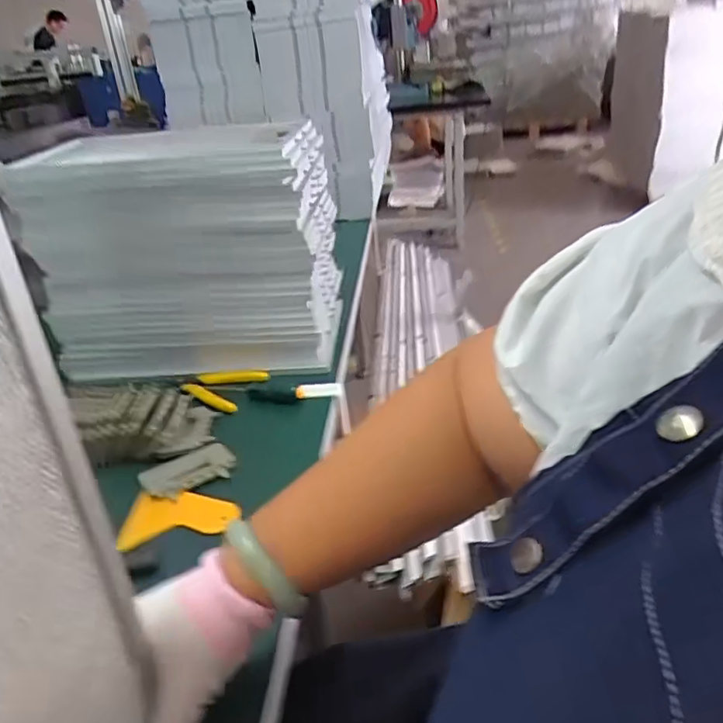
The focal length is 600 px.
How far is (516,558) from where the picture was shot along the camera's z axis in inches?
9.56

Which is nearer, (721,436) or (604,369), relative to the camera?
(721,436)

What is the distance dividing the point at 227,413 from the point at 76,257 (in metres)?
0.268

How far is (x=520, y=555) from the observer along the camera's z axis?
243mm

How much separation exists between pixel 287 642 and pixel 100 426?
0.330 m

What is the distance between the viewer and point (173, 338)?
0.742 meters

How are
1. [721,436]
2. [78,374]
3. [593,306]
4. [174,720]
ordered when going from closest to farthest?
[721,436], [593,306], [174,720], [78,374]

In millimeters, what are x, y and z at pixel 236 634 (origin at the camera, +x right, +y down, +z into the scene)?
(-74, 162, 354)

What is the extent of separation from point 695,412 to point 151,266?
2.090ft

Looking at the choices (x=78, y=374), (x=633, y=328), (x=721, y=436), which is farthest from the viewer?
(x=78, y=374)

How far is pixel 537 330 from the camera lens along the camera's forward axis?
294mm

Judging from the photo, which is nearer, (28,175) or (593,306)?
(593,306)

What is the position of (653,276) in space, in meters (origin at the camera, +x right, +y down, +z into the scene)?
(0.112, -0.033, 0.231)

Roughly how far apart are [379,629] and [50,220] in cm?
62.9

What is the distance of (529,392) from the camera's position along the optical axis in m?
0.285

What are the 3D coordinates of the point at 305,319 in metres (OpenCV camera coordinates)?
(-0.068, -0.050, 0.723)

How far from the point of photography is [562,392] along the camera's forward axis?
270mm

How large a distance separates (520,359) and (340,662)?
1.173 ft

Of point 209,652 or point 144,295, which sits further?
point 144,295

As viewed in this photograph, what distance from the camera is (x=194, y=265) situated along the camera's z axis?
27.75 inches

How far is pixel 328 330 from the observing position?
2.570ft

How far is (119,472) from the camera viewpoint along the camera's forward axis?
624 mm

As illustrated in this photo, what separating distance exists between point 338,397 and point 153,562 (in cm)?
27.9
